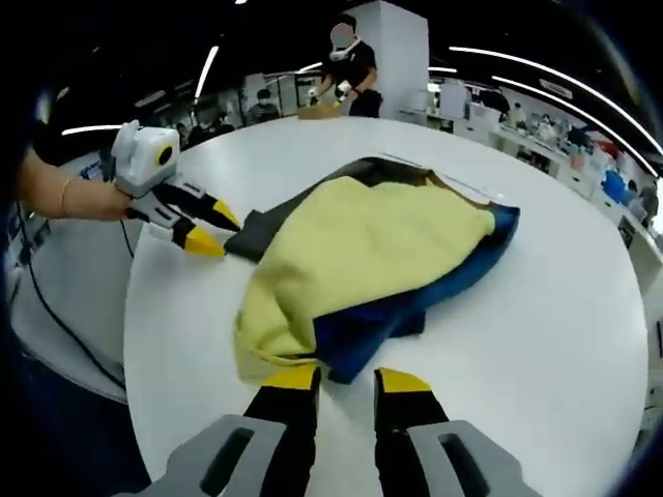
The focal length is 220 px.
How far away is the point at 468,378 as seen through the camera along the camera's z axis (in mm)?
120

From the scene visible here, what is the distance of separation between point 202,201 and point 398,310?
0.821 feet

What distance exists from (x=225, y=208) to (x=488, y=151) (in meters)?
0.831

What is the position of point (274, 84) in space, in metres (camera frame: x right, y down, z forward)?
(-1.661, -4.445, 3.834)

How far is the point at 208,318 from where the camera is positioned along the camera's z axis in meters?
0.168

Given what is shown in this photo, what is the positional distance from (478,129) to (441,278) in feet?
7.691

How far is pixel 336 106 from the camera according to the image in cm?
113.1

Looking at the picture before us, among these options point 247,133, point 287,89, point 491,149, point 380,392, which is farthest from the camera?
point 287,89

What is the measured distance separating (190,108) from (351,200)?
592.8 cm

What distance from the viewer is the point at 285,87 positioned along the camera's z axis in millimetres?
3996

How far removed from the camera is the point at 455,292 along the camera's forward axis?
16.1 cm

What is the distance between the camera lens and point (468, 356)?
0.132 meters

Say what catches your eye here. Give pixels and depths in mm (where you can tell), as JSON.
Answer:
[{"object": "garment", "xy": [373, 259], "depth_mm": 161}, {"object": "round white table", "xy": [559, 341]}]

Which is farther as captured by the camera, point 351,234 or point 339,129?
point 339,129

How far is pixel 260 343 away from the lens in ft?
0.445

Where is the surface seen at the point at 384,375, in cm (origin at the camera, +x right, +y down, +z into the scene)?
(2.1, 5.3, 9.4)

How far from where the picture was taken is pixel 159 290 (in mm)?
194

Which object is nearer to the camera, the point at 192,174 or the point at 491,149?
the point at 192,174
